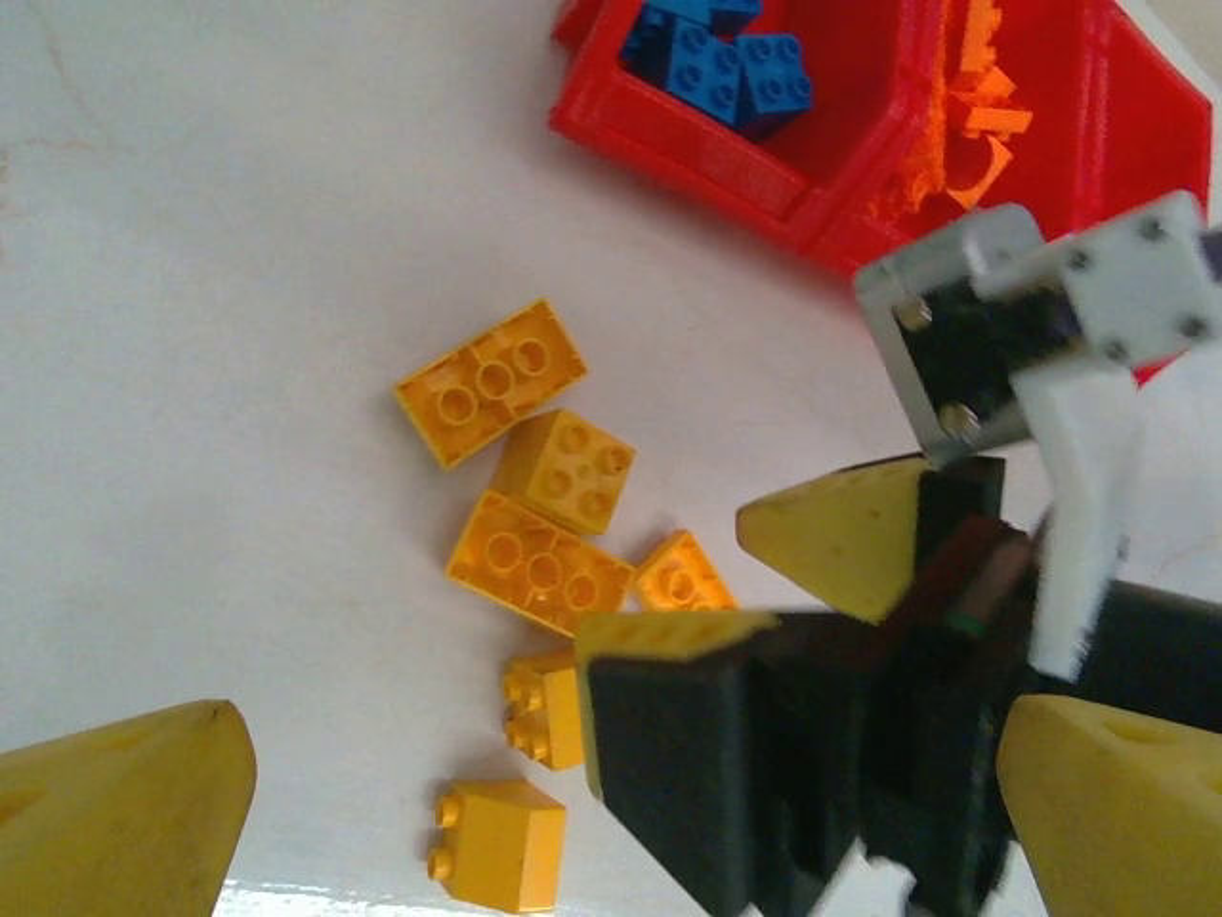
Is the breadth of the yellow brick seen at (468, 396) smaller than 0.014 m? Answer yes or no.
No

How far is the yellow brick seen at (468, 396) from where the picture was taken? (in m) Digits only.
0.245

